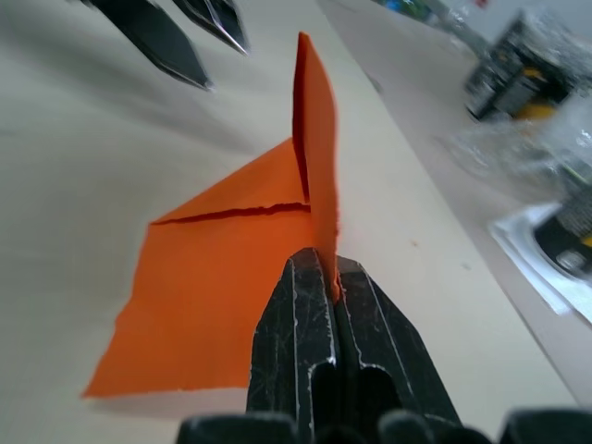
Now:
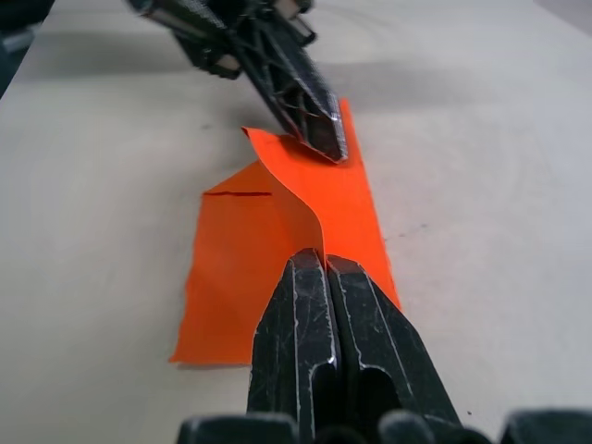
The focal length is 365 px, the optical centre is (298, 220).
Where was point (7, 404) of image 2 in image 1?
out of view
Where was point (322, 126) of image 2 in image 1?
moved
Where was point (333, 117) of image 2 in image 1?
moved
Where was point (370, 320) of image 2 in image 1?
on the gripper
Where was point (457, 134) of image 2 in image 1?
hidden
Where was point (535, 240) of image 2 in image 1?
hidden
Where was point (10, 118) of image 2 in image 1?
out of view
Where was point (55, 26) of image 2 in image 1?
out of view
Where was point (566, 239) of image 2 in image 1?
hidden
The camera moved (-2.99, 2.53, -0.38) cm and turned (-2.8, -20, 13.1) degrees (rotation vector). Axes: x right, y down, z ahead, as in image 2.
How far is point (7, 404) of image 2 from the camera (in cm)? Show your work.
In image 1: out of view, so can't triangulate
Depth by eye ≈ 10.8 cm
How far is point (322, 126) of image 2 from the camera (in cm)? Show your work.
In image 1: it moved, so can't triangulate
Depth by eye ≈ 15.9 cm
